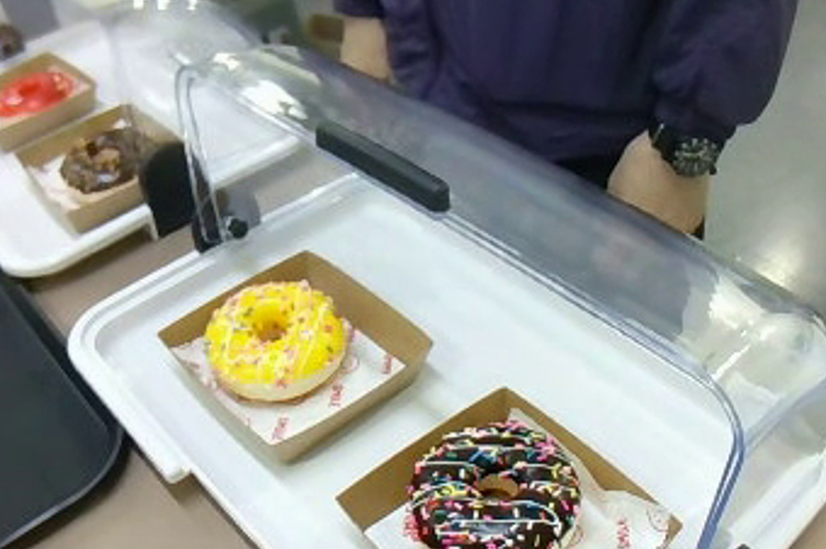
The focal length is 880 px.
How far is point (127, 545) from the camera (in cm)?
49.8
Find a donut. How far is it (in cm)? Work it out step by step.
Location: (496, 489)
Opposite edges: (412, 509), (578, 488)
Size in pixels = √((578 - 412)² + (509 - 488)²) = 167 px
True size ≈ 8.9 cm
Depth = focal length · true size / size in pixels = 880 · 8.9 / 167 = 46.9 cm
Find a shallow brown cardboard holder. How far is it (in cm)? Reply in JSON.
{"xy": [355, 304], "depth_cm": 60.5}
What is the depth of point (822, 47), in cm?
284.4
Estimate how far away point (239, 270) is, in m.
0.67
